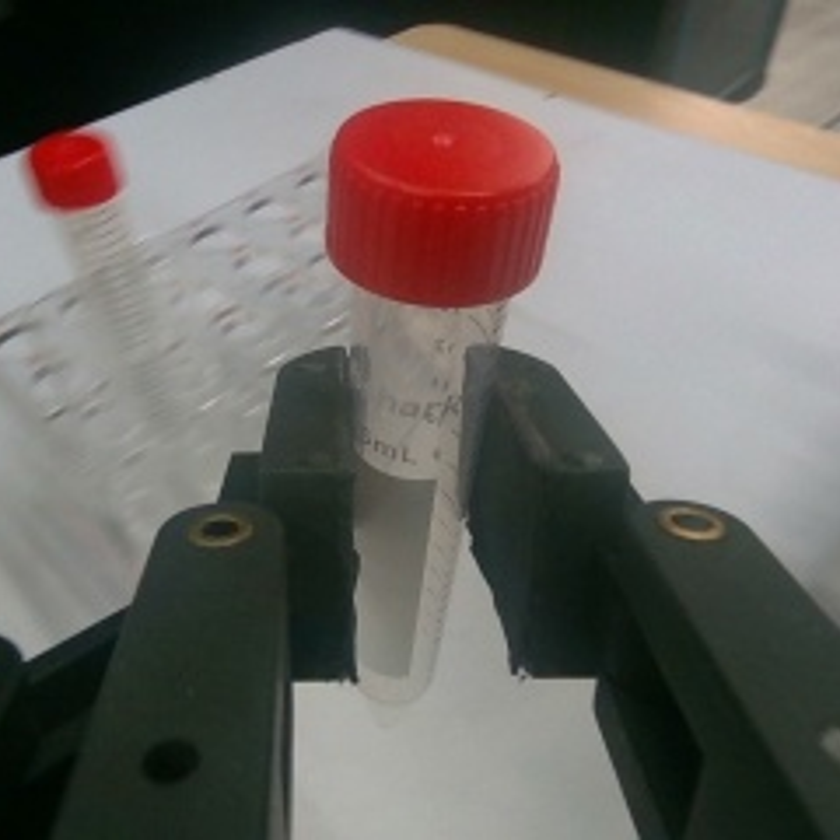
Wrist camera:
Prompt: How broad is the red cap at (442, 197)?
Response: 1.8 centimetres.

